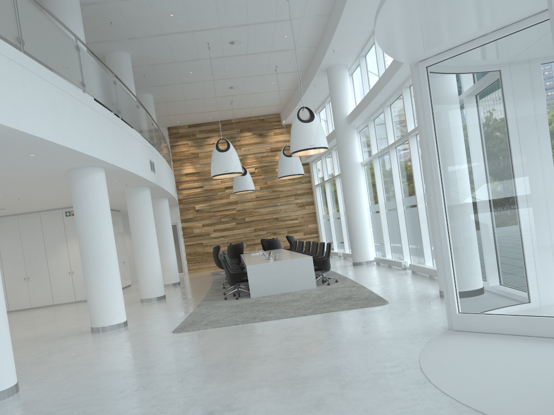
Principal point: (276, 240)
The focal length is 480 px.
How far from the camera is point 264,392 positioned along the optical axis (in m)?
4.36

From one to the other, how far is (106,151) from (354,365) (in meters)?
6.31

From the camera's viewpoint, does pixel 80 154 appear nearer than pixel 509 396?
No

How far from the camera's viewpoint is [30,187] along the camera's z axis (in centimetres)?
1047

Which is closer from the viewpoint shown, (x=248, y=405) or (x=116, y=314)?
(x=248, y=405)

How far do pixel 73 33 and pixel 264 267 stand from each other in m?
5.79

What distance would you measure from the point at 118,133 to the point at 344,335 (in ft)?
21.0

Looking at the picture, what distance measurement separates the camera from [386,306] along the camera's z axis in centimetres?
764

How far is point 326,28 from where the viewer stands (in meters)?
12.9

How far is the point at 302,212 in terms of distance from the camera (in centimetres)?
2207

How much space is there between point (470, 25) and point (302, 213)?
17538 millimetres

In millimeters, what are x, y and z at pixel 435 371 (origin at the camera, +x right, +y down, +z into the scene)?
(1413, 1165, 4269)

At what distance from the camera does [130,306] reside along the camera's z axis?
41.0 ft

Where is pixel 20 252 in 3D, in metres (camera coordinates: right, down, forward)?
(-8.22, 0.36, 15.36)

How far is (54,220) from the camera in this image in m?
15.4

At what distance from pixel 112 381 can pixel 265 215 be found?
1674cm

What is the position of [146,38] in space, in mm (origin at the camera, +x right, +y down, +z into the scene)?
(-3296, -5124, 12152)

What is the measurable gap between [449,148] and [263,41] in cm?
951

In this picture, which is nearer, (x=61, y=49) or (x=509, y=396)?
(x=509, y=396)

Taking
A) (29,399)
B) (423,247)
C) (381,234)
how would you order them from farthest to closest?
(381,234) > (423,247) > (29,399)

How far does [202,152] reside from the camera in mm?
21755

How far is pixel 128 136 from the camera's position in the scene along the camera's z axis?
10.4m

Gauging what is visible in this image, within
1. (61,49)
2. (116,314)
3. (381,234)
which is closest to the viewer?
(61,49)
